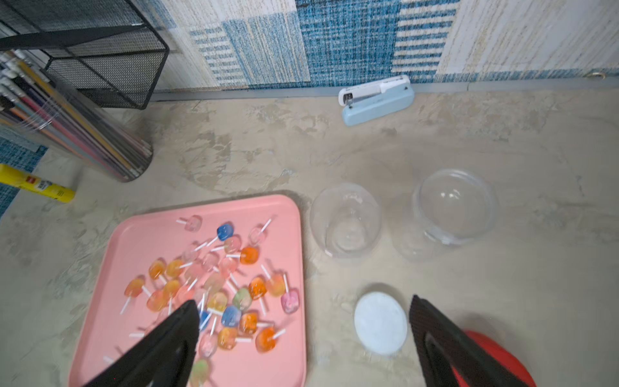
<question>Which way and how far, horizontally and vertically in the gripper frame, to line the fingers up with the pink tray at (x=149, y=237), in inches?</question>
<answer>left: 9.7 in, down: 4.8 in</answer>
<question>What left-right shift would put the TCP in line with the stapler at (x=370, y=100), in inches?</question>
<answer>right: 3.7 in</answer>
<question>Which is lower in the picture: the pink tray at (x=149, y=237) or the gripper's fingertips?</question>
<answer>the gripper's fingertips</answer>
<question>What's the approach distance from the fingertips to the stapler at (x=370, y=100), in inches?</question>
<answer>roughly 11.3 in</answer>
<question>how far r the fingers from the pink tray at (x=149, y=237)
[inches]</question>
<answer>roughly 13.5 in</answer>
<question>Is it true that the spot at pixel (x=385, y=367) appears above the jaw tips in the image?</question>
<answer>no</answer>
